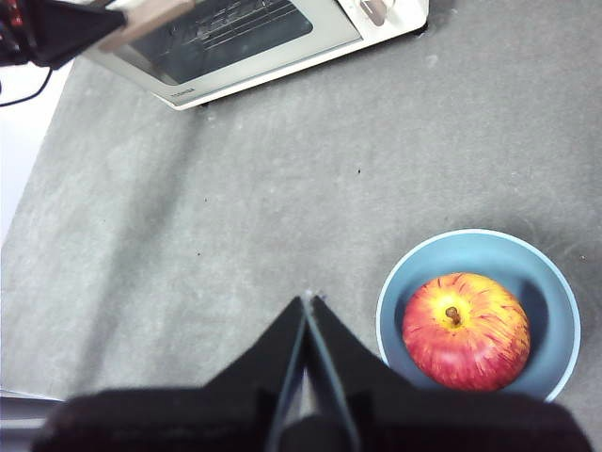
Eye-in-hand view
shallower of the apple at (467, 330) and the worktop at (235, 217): the apple
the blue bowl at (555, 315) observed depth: 26.1cm
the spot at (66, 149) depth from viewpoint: 82.9cm
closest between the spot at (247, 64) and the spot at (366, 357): the spot at (366, 357)
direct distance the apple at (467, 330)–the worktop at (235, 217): 31.1cm
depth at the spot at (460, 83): 39.1cm
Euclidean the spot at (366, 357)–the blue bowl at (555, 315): 22.1cm
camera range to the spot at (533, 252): 25.7cm
